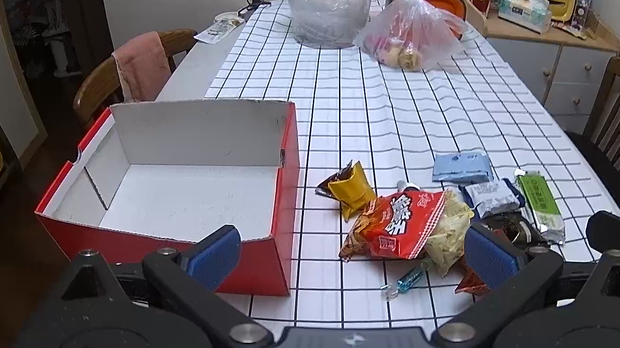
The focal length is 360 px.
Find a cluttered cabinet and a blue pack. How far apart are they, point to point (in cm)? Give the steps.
Cluttered cabinet: pixel (552, 51), depth: about 97.6 cm
Blue pack: pixel (462, 167), depth: about 49.0 cm
Gap across the image: about 57.9 cm
Depth gap = 97.6 - 49.0 = 48.6 cm
Straight-line distance = sqrt(gap across the image^2 + depth gap^2) = sqrt(57.9^2 + 48.6^2) = 75.6 cm
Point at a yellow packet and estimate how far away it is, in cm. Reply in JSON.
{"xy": [353, 191], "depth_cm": 42.3}
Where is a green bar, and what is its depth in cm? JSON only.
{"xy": [540, 205], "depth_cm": 42.8}
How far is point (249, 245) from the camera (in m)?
0.278
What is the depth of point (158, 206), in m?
0.426
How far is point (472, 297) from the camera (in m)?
0.347
